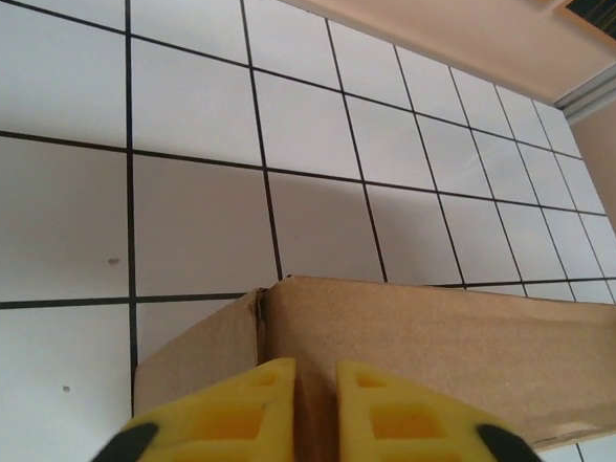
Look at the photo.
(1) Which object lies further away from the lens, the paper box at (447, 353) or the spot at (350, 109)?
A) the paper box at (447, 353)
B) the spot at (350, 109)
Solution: B
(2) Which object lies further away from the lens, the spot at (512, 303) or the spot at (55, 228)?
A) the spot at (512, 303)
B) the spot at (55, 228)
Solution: B
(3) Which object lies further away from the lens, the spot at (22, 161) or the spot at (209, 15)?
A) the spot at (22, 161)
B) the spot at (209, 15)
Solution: B
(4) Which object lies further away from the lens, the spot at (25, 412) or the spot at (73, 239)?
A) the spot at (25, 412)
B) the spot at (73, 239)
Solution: B
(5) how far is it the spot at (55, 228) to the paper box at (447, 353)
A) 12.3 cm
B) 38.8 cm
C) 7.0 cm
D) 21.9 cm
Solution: D
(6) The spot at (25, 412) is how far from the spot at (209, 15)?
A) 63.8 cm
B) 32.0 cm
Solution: B
